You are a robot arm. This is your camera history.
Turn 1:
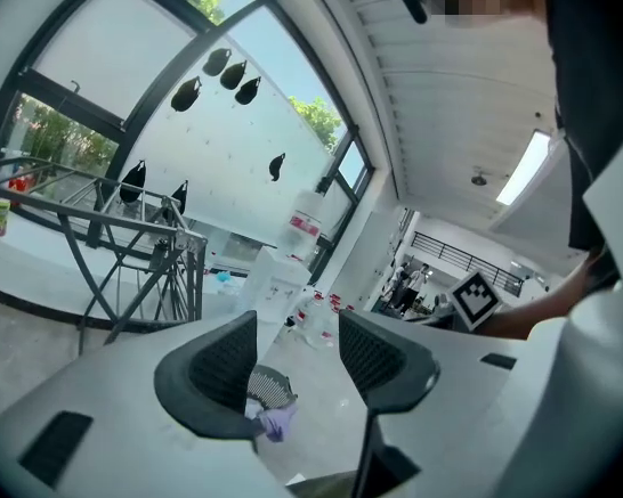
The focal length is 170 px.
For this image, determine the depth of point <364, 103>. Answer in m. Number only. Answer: 1.40
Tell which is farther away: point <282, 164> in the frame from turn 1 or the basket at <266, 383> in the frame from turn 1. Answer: point <282, 164> in the frame from turn 1
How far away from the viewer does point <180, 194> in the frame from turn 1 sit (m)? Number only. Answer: 0.91
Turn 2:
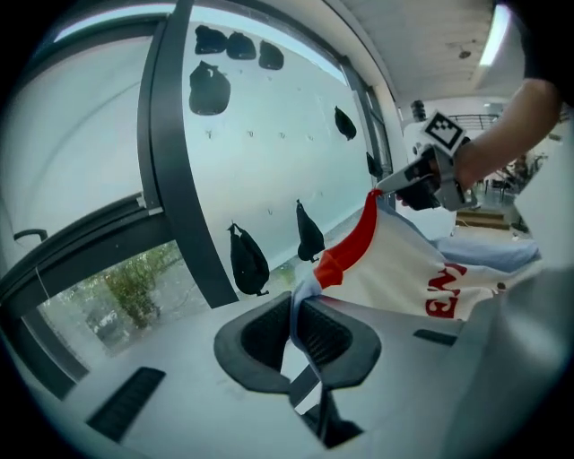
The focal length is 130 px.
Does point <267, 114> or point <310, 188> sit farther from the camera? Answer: point <310, 188>
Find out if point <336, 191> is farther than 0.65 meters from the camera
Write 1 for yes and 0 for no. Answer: 1
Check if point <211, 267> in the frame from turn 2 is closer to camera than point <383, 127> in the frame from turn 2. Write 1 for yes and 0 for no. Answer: 1
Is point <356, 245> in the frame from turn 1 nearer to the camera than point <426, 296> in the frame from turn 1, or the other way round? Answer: point <356, 245> in the frame from turn 1
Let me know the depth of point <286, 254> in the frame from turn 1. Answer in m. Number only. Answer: 1.07
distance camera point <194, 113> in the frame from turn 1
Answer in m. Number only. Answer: 0.74
